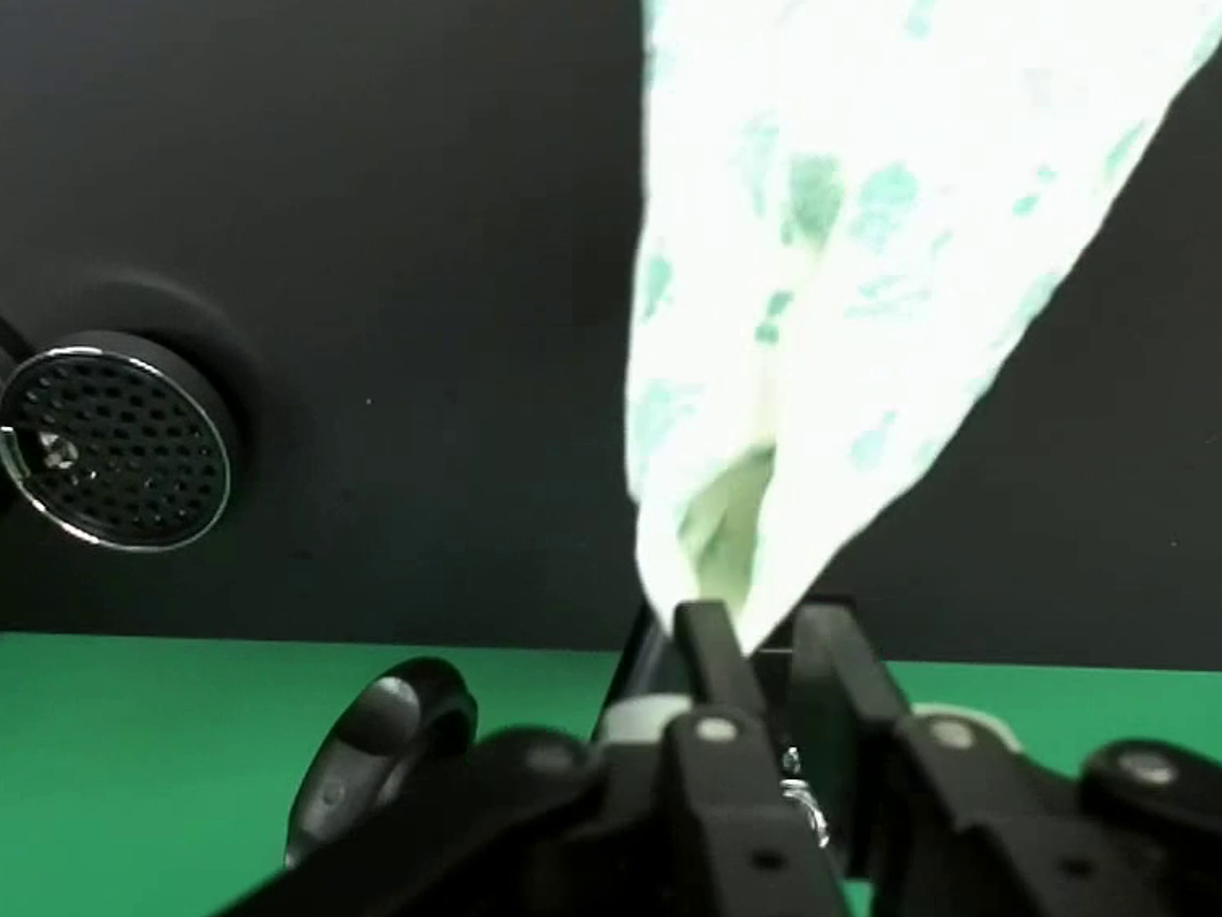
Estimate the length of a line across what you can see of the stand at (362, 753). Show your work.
Actual size ≈ 5.4 cm
Edge pixels: (295, 801), (465, 683)
Apparent size = √((465 - 295)² + (801 - 683)²) = 207 px
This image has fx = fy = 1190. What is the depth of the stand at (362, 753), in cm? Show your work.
Distance = focal length · actual size / apparent size = 1190 · 5.4 / 207 = 31.0 cm
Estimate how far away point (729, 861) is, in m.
0.097
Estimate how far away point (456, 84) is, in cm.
39.0
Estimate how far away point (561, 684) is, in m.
0.542
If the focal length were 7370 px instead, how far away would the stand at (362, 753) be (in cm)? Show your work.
Distance = focal length · actual size / apparent size = 7370 · 5.4 / 207 = 192.3 cm
